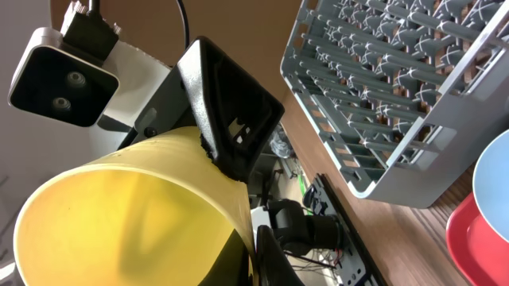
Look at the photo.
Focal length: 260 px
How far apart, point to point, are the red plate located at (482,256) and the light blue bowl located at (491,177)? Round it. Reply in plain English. approx 0.10 m
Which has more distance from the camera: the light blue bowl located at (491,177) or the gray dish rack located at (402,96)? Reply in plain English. That's the gray dish rack.
